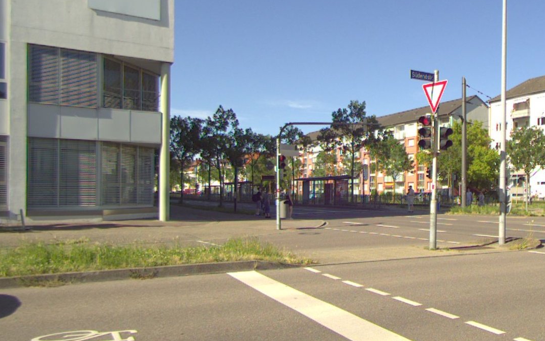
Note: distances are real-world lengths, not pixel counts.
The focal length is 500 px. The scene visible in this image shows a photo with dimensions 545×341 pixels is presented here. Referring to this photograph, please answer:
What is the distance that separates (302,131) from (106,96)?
35063 mm

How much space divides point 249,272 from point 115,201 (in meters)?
16.6

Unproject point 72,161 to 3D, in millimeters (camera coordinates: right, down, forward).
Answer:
(-8074, -309, 22479)

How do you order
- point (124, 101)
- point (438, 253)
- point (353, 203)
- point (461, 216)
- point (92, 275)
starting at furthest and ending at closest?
point (353, 203) → point (124, 101) → point (461, 216) → point (438, 253) → point (92, 275)

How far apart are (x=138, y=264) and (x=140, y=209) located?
1691 cm

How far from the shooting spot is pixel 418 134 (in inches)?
460

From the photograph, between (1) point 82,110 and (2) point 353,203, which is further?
(2) point 353,203

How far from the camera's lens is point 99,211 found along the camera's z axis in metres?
22.2

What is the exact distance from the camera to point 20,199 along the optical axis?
21229 mm

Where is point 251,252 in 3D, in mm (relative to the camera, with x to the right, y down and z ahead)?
(-353, 1436, 9243)

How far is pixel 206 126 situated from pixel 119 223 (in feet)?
60.9

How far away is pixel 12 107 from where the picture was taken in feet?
69.7

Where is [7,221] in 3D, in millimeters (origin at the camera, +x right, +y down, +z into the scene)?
(-8358, 1615, 17819)

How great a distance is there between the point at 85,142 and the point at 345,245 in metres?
14.6

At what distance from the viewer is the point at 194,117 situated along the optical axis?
123ft

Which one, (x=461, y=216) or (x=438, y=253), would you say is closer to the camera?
(x=438, y=253)

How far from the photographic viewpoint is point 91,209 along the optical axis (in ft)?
72.4

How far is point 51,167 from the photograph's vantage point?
2195 cm

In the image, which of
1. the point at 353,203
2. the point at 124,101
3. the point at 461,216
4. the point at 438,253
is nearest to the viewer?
the point at 438,253

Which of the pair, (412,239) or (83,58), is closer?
(412,239)

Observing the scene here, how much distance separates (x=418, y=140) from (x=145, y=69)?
17117 mm

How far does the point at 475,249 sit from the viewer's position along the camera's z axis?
35.6 ft

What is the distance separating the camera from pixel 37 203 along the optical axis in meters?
21.7
